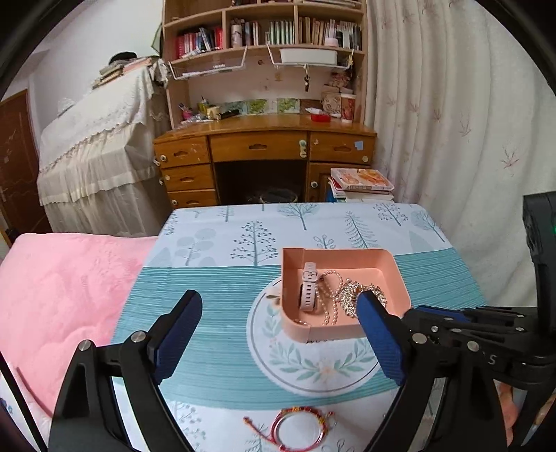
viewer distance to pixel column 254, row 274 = 34.9 cm
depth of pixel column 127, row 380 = 4.6 cm
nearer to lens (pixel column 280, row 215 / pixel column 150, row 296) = pixel column 150, row 296
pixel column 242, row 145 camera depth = 98.8 cm
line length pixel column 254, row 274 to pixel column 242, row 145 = 83.1 cm
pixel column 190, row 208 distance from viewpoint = 51.2 cm
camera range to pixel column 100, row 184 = 99.0 cm
